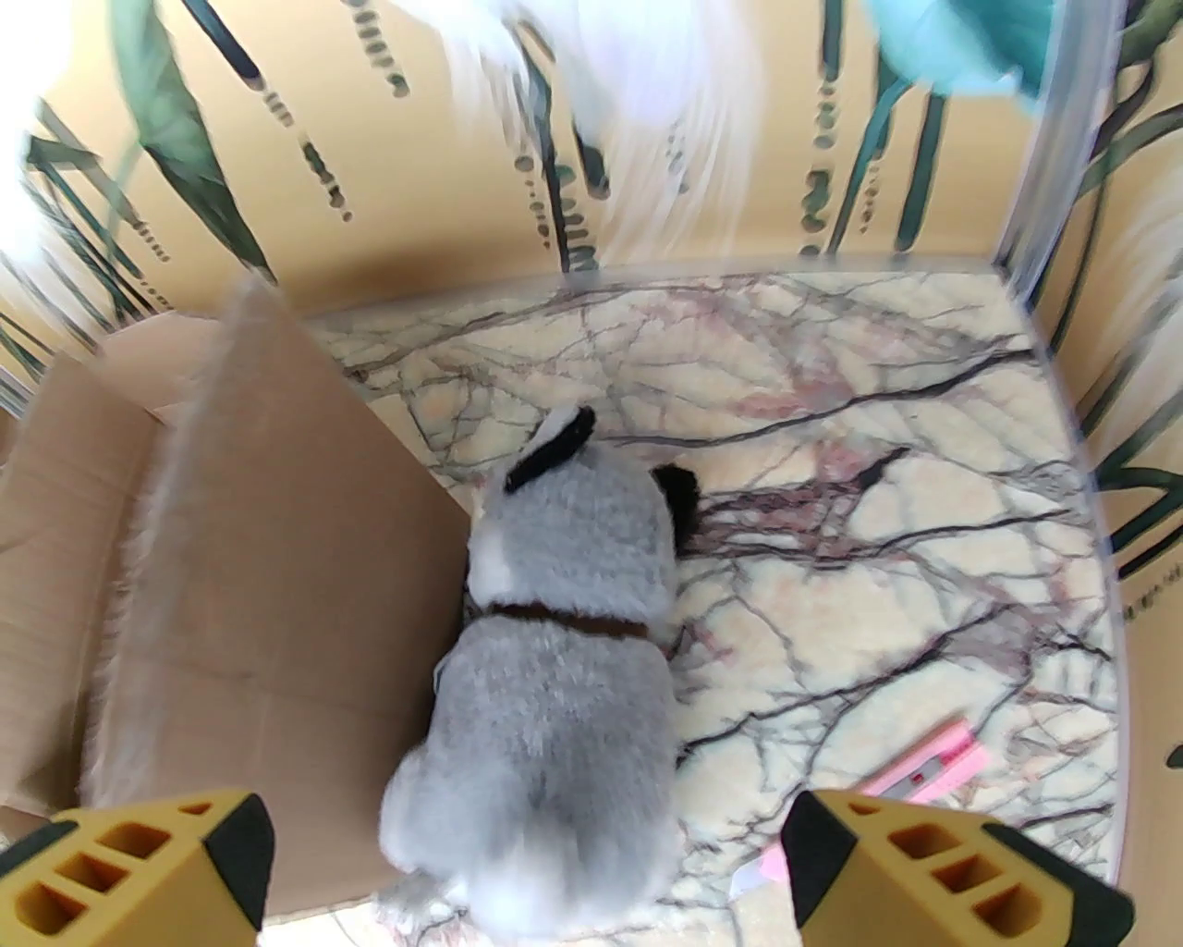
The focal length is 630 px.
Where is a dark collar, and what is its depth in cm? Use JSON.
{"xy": [536, 613], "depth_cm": 26.1}
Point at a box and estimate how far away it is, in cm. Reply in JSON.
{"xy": [232, 567], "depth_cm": 17.6}
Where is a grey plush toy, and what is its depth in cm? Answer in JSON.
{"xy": [531, 804], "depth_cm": 19.0}
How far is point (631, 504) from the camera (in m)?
0.273
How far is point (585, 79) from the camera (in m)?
0.332
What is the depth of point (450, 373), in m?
0.454
